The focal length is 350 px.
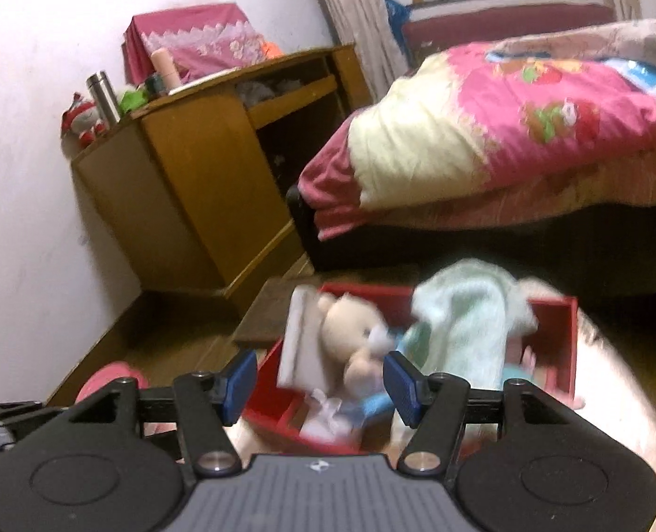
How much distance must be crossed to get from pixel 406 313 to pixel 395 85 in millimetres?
665

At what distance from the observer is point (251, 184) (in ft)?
3.140

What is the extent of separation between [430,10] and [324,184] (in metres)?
2.553

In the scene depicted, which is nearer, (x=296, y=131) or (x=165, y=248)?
(x=165, y=248)

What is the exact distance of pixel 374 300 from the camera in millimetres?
380

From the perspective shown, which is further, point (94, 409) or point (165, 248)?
point (165, 248)

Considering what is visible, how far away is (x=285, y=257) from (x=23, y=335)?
0.881 meters

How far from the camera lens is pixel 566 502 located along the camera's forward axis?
0.037m

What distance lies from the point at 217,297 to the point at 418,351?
74.0 cm

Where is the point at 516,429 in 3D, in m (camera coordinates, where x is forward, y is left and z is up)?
(0.061, -0.040, -0.034)

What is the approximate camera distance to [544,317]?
10.62 inches

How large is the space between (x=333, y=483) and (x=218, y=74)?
1303 mm

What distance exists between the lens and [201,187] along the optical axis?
806 millimetres

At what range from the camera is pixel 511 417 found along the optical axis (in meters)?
0.066

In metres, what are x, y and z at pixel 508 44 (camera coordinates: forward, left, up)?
(0.665, -0.456, 0.563)

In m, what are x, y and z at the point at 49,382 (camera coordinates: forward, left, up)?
(0.789, 0.867, -0.359)

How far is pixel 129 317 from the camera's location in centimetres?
105.5

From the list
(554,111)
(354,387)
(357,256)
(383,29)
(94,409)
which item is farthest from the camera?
(383,29)

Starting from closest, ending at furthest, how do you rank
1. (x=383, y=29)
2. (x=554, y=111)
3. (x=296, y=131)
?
1. (x=554, y=111)
2. (x=296, y=131)
3. (x=383, y=29)

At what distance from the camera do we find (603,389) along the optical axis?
0.772ft

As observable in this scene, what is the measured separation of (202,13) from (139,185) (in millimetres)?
985

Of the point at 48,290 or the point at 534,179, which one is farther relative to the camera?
the point at 48,290

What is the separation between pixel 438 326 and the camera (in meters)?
0.236
